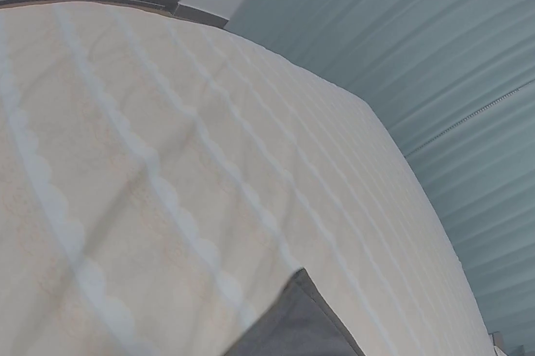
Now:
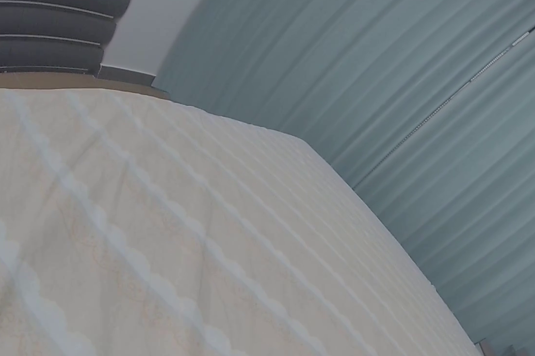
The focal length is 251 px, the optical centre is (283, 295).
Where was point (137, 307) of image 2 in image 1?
[262, 163]
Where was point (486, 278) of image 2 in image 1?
[512, 272]
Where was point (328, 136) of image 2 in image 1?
[390, 103]
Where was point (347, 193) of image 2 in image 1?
[399, 157]
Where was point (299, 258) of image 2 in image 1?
[354, 182]
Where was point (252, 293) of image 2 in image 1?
[323, 186]
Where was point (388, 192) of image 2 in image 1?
[437, 168]
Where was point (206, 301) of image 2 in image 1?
[298, 177]
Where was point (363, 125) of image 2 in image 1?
[426, 100]
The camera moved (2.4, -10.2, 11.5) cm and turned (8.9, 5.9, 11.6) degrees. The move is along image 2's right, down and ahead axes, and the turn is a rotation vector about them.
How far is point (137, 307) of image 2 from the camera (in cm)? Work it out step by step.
Match in image 1: (262, 163)
Lens distortion: too large to triangulate
Depth ~ 15.6 cm
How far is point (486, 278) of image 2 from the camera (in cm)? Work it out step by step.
Match in image 1: (512, 272)
Lens distortion: too large to triangulate
Depth ~ 121.9 cm
